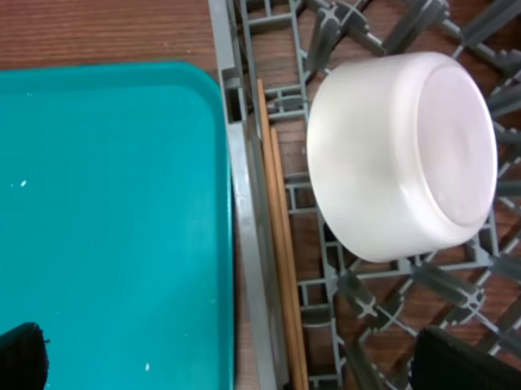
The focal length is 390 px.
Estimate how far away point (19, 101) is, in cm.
32.8
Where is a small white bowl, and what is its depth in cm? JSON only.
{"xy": [402, 144], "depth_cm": 17.0}
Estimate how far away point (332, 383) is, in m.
0.28
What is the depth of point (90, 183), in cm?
32.0
